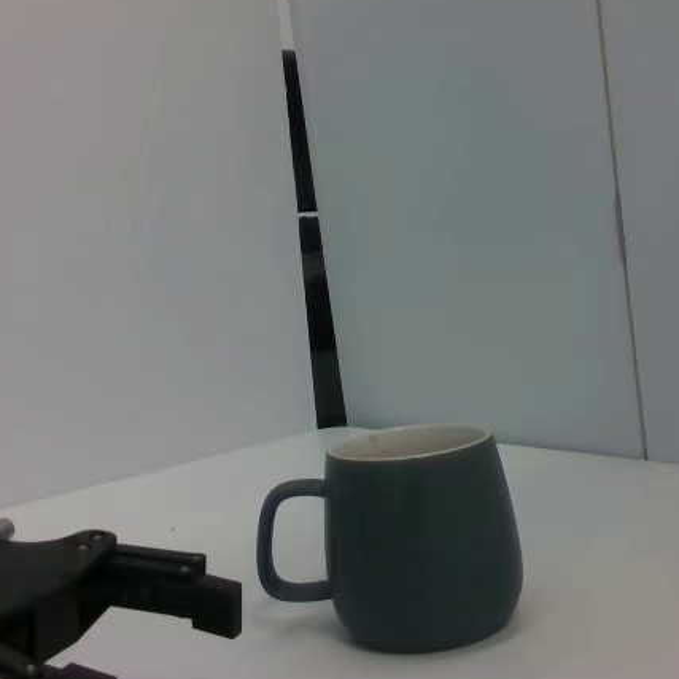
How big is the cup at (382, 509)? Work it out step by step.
Actual size ~ 11.0 cm
Edge pixels: (373, 432), (400, 650)
Size in pixels = sqrt((400 - 373)**2 + (650 - 432)**2) = 220 px
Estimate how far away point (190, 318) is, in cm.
92.2
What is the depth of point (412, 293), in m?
0.912
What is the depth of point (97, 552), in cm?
37.3
